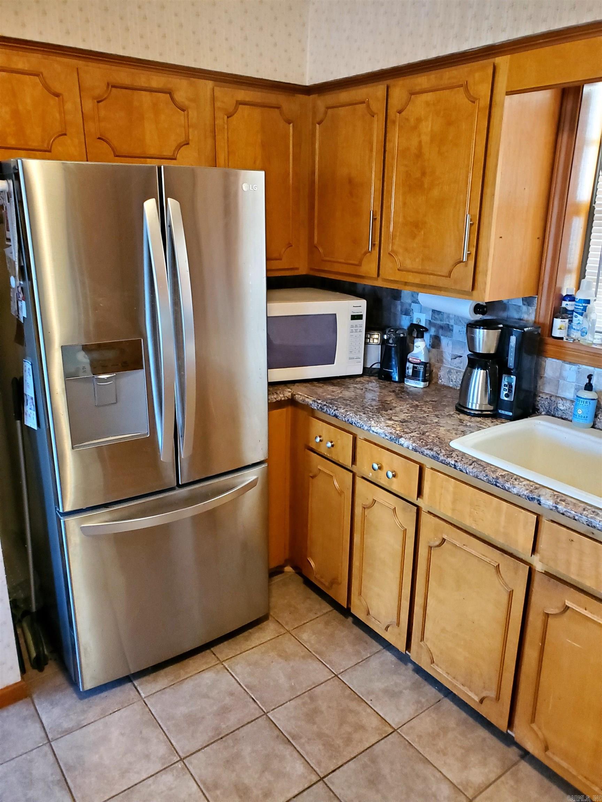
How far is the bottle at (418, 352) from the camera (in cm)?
257.1
